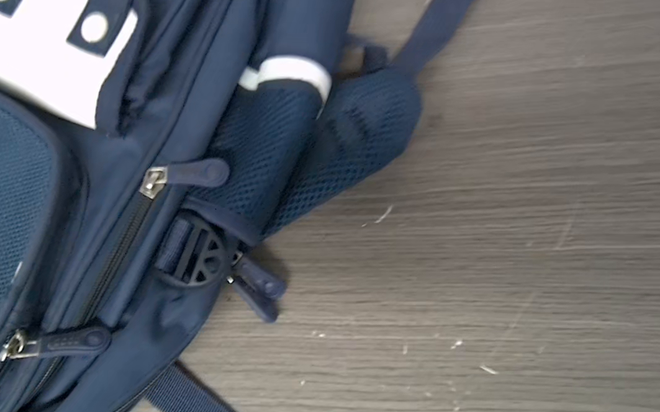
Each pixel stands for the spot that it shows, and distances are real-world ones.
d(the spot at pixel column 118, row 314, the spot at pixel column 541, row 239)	8.4 in
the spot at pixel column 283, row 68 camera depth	7.9 in
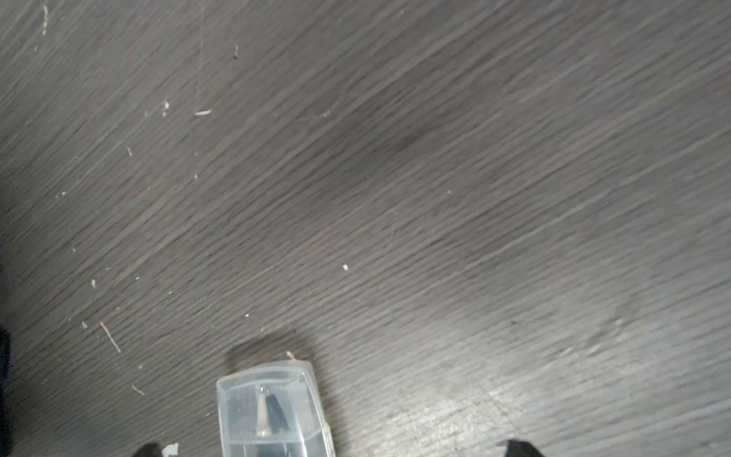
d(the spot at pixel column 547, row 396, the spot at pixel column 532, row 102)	3.5 in
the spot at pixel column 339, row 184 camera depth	6.0 in
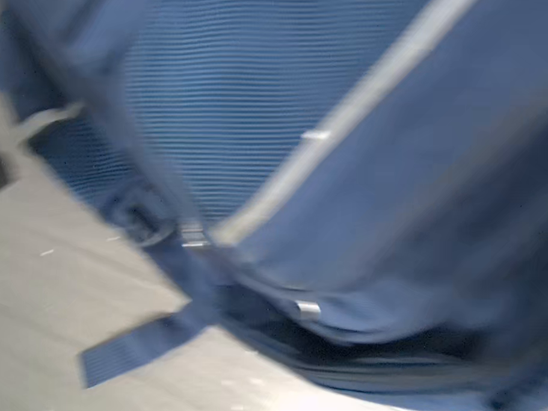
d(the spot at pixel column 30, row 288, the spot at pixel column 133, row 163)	7.6 in
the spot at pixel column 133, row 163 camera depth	10.2 in
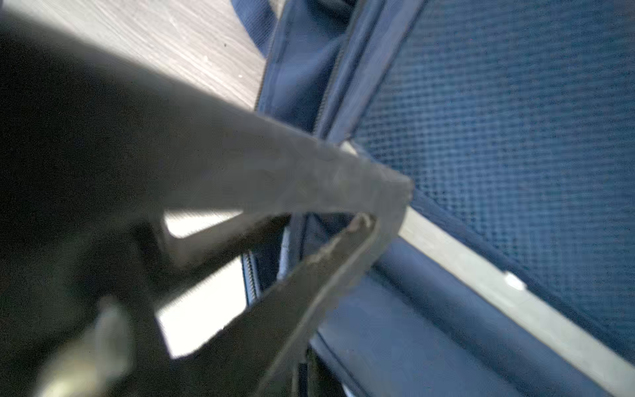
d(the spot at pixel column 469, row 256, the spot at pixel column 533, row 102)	1.8 in
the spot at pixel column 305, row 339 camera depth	2.4 in
